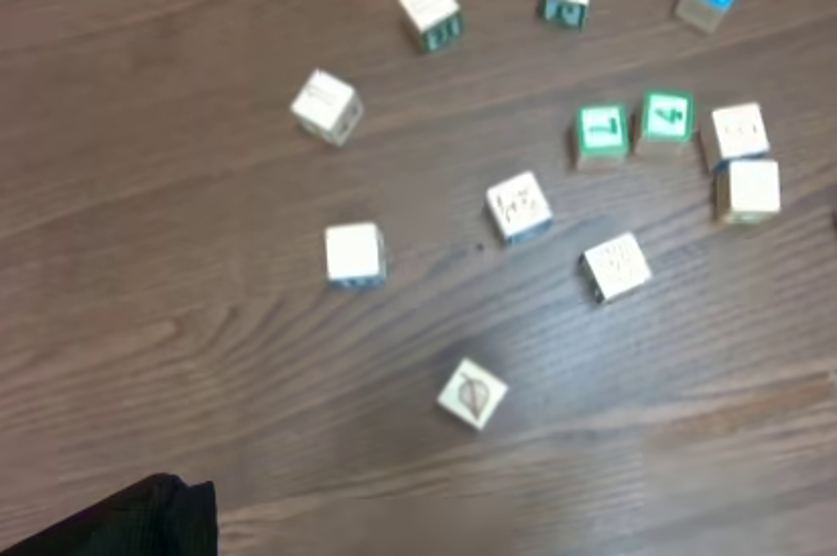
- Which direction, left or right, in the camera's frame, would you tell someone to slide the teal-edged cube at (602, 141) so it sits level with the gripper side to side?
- Left.
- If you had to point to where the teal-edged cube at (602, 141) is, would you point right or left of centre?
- Right.
